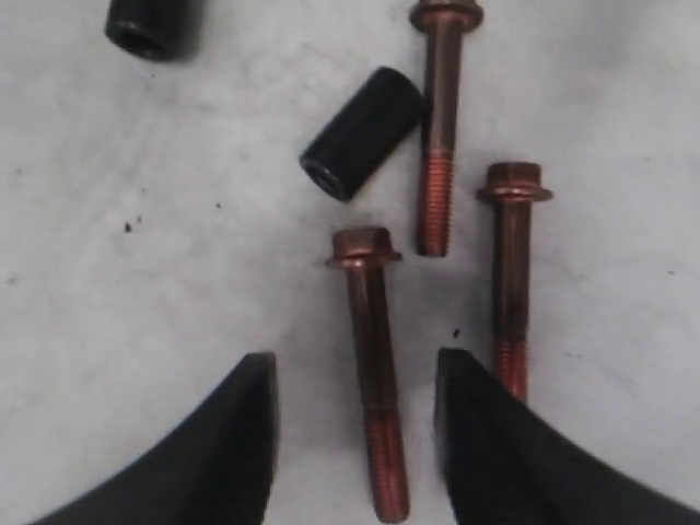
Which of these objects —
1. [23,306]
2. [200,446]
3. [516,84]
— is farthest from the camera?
[516,84]

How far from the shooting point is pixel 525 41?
163mm

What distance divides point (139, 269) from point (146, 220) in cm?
1.3

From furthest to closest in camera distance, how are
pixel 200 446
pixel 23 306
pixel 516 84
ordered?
pixel 516 84
pixel 23 306
pixel 200 446

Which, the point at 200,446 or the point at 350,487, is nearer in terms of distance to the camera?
the point at 200,446

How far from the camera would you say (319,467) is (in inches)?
5.68

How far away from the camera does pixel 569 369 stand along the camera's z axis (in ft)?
0.523

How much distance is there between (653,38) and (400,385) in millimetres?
134

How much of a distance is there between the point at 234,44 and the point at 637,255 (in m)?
0.133

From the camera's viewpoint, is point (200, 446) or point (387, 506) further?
point (387, 506)

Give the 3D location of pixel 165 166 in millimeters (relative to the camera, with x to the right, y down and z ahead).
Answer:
(-48, -19, 141)

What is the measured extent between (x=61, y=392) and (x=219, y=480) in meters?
0.081

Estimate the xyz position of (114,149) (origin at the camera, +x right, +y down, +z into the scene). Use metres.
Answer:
(-0.061, -0.023, 0.139)

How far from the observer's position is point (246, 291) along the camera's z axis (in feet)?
0.470

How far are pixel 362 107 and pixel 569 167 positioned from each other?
68 mm

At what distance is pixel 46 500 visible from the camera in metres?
0.132

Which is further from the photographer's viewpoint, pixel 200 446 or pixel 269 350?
pixel 269 350

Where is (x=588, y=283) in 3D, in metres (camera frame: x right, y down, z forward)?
(0.071, 0.013, 0.162)

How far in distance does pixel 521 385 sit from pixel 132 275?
10.5cm

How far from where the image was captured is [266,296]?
0.144m

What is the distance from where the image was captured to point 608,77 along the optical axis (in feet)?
0.551

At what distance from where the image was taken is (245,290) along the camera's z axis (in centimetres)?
14.3

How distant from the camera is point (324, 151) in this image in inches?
5.29
